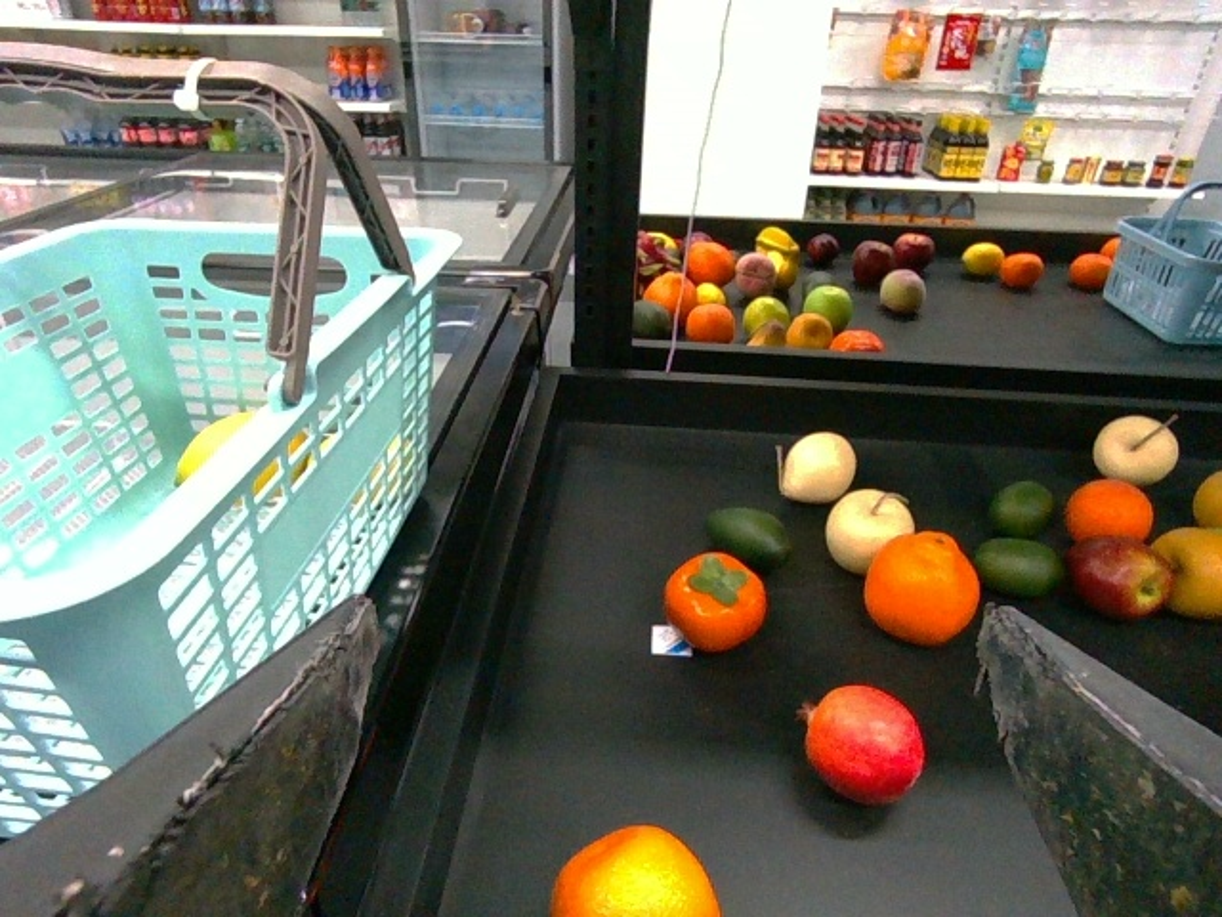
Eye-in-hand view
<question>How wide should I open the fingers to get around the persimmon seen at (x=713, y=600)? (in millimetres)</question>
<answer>roughly 87 mm</answer>
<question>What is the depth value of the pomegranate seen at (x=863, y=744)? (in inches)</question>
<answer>roughly 20.1 in</answer>
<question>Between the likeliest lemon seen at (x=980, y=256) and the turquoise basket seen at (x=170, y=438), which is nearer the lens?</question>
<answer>the turquoise basket</answer>
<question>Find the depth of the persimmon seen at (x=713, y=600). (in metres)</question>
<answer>roughly 0.635 m</answer>
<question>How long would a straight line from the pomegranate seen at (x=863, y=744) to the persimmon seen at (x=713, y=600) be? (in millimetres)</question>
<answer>roughly 169 mm</answer>
